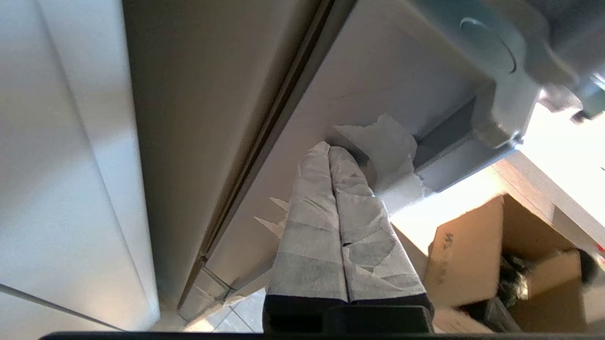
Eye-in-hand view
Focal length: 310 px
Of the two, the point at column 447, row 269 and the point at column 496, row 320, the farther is the point at column 447, row 269.
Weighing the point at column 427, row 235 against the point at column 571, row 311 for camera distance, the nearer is the point at column 571, row 311.
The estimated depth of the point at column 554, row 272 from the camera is 1.27 metres.
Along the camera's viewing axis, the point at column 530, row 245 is 1.31 metres out.
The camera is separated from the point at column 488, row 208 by 1.17 metres.
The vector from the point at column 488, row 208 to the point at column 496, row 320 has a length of 0.39 metres.
